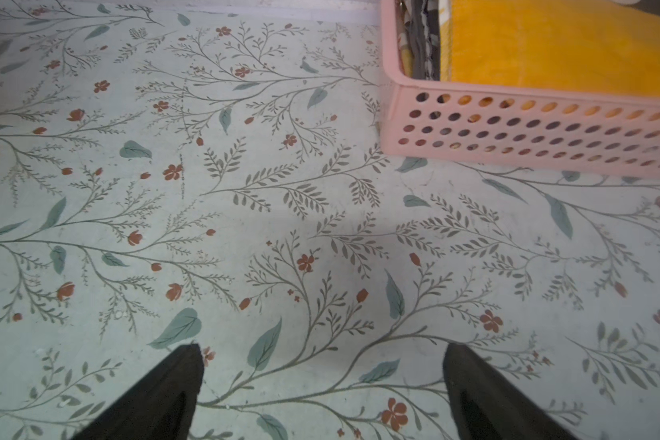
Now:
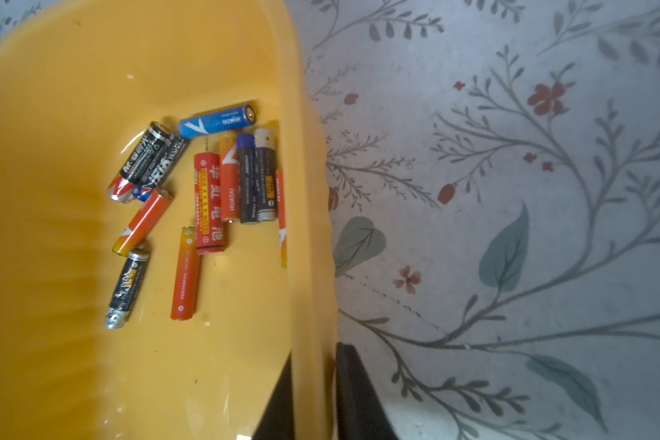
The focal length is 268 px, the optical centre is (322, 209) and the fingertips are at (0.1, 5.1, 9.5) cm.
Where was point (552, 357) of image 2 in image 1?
[271, 416]
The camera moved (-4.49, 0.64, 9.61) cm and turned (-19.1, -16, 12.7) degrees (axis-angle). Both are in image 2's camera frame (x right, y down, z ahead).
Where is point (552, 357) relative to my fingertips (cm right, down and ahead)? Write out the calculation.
Match in image 1: (271, 416)
Lens distortion: small
Without the rotation = (271, 416) rotated by (19.1, 16, -12.7) degrees = (379, 298)
Parallax in x = 379 - 552 = -173 px
Pixels from centre = 379 - 322 = 57 px
Depth = (focal length × move right - pixels from centre × move ahead) / parallax = (268 × (-4.49) - 57 × 9.61) / (-173) = (-1203.32 - 547.77) / (-173) = -1751.09 / (-173) = 10.1 cm
Right of the camera ≈ 8.7 cm
Down from the camera ≈ 5.2 cm
Offset = (right, down, depth) - fingertips = (8.7, 5.2, 10.1) - (0.1, 5.1, 9.5) = (8.6, 0.1, 0.6) cm
Between the fingers? no
